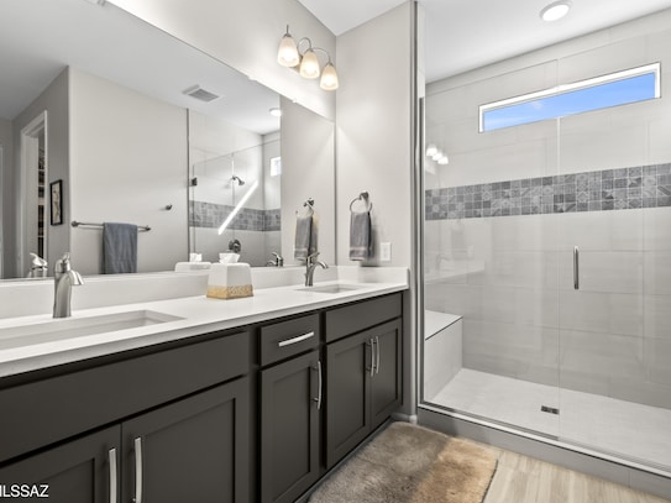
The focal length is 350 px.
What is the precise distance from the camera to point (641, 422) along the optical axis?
6.21ft

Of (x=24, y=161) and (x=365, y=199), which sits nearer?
(x=24, y=161)

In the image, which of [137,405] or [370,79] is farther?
[370,79]

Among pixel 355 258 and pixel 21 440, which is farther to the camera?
pixel 355 258

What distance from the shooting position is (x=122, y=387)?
32.2 inches

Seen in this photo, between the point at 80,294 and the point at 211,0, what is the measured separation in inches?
59.1

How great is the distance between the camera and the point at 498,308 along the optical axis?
2516 millimetres

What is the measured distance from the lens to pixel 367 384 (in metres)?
1.77

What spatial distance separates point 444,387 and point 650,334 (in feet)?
4.02

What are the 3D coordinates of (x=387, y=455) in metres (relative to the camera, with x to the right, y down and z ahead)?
(0.26, 1.03, 1.76)

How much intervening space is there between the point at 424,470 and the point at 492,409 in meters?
0.71

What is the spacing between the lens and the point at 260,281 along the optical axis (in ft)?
6.65

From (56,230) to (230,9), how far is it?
139 centimetres

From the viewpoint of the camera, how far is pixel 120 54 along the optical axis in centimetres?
141

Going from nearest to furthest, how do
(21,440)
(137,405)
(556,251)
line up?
(21,440) → (137,405) → (556,251)

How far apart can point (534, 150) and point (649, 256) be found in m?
0.91

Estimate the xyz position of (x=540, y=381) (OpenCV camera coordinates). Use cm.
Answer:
(135, 85, 229)

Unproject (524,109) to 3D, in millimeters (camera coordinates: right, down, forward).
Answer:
(1327, -998, 2445)

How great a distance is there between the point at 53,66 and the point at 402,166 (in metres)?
1.73

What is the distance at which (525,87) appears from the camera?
2.53 meters

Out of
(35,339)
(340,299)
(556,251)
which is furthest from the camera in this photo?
(556,251)

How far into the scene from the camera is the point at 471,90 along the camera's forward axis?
2.65m

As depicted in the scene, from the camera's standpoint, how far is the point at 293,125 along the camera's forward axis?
7.27 ft
